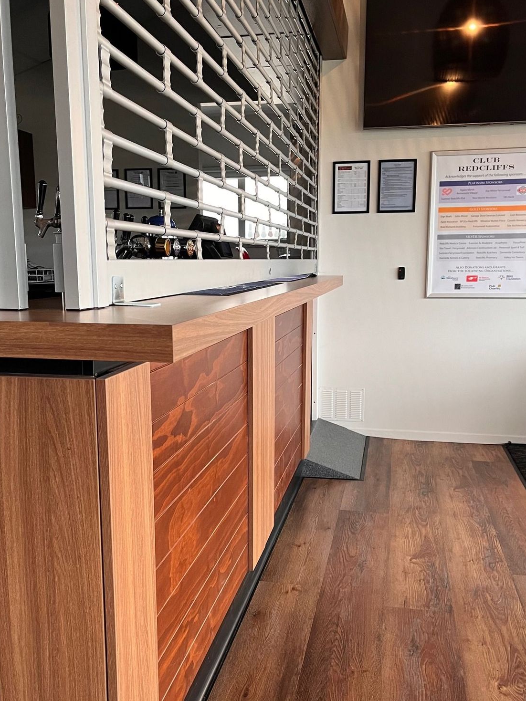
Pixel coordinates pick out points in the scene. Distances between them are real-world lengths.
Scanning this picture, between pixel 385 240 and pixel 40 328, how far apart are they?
3.85 metres

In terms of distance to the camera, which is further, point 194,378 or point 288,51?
point 288,51

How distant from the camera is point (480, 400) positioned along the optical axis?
15.3 ft

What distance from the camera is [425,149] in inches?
178

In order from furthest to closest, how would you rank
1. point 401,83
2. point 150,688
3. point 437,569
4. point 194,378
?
point 401,83, point 437,569, point 194,378, point 150,688

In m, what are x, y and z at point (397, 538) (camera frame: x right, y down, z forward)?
(0.60, 0.84, 3.04)

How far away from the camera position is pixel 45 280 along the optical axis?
6.59 ft

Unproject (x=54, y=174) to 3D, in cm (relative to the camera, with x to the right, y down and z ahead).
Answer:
(-141, -119, 466)

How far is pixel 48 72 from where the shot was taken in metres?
2.46

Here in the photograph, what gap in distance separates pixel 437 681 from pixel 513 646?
0.35 m

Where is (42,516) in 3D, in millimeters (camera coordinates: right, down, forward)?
(-383, 287, 1174)

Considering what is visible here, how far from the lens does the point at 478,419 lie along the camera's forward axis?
468 cm

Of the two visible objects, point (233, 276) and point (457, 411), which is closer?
point (233, 276)

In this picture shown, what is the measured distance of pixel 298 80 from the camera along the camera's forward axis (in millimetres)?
3618

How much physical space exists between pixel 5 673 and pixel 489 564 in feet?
6.94

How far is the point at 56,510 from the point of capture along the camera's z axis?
117 cm

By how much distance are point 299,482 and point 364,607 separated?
1392 mm

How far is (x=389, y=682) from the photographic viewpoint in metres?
1.99

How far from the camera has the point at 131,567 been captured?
1260 mm

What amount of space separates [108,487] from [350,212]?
3.78 metres

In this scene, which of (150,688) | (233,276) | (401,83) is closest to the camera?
(150,688)

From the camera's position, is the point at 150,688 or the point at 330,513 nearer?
the point at 150,688

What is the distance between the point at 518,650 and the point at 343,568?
2.50ft
